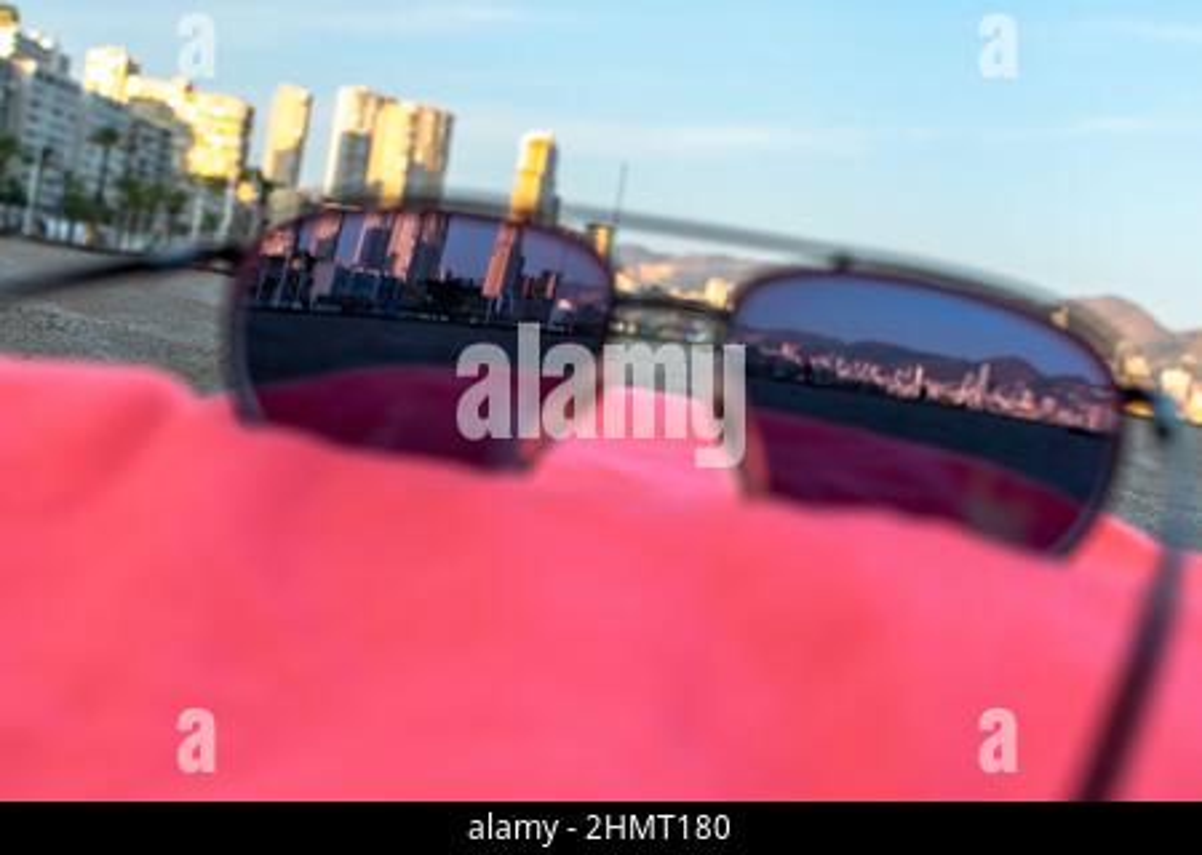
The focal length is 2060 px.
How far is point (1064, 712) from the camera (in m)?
0.296
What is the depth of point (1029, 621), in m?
0.297
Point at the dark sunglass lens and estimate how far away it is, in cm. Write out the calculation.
Pixel: (925, 407)
Edges: (733, 340), (1112, 463)
Apparent size = √((1112 − 733)² + (463 − 340)²) = 398 px
Actual size ≈ 5.8 cm
Depth = focal length × actual size / apparent size = 2060 × 5.8 / 398 = 30.0 cm
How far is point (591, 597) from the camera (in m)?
0.296
